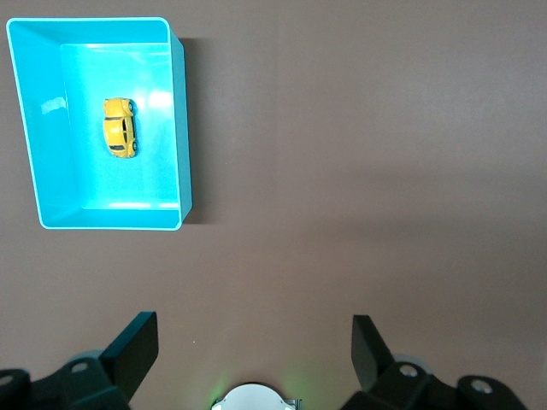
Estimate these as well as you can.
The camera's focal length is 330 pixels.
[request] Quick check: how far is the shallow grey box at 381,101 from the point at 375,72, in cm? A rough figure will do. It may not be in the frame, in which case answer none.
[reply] none
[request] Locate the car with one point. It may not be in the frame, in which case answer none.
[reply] 120,129
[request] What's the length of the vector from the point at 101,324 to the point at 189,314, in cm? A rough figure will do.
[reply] about 19 centimetres
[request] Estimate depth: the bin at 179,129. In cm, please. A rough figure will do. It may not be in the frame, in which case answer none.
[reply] about 54 centimetres
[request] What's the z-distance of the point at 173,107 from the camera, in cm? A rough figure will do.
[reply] about 51 centimetres
